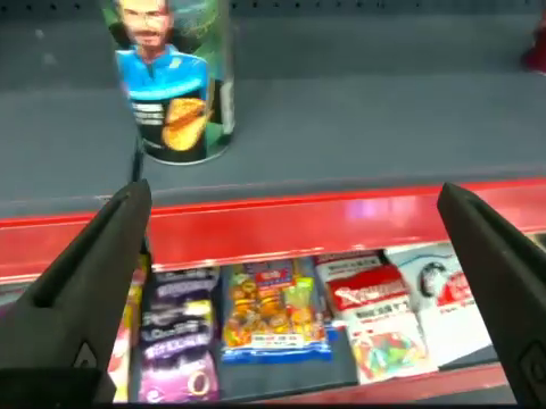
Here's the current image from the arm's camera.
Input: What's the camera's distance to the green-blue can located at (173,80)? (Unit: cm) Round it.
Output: 20
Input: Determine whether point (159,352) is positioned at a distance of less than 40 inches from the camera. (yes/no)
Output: Yes.
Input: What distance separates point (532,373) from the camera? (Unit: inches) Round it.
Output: 3
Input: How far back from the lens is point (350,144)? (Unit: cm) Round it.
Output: 26
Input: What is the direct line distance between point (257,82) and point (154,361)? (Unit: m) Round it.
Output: 0.41
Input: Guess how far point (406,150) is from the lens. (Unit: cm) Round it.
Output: 25
